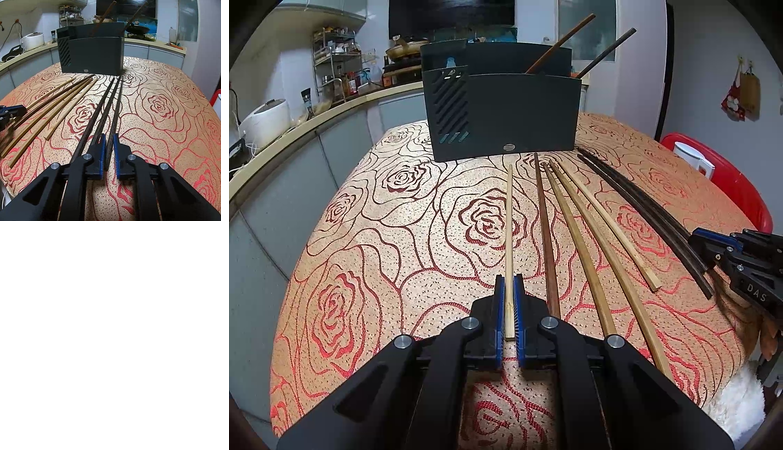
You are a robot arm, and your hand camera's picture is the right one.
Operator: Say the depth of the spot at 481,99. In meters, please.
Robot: 0.225 m
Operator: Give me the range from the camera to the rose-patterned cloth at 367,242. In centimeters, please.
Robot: 15.9 cm
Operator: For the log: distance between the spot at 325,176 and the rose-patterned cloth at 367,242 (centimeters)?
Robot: 70.1 cm
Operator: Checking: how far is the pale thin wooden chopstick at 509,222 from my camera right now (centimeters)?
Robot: 17.8 cm
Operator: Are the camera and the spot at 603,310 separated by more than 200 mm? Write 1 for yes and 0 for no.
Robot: 0
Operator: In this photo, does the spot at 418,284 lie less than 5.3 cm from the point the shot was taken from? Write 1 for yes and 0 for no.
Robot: 0
